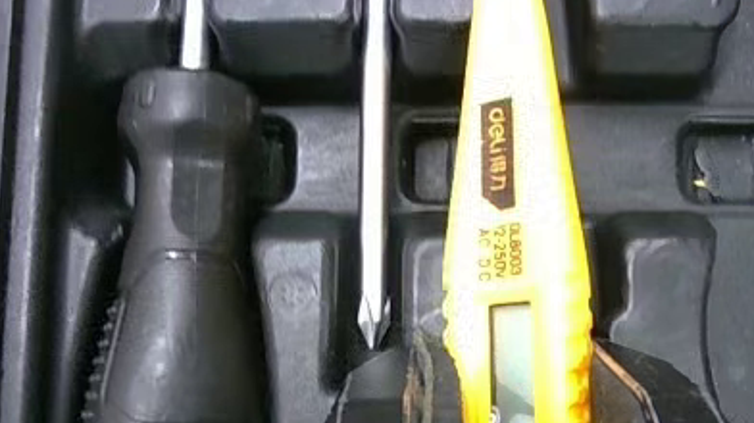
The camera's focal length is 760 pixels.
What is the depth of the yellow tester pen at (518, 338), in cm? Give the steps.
Actual size ~ 1.9 cm
Opposite edges: (443, 342), (591, 336)
Size in the image = sqrt((591 - 443)**2 + (342 - 336)**2) = 148 px
Depth = focal length * actual size / size in the image = 760 * 1.9 / 148 = 9.8 cm
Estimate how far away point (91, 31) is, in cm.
11.0
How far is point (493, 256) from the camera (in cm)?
10.0
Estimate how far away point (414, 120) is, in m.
0.12
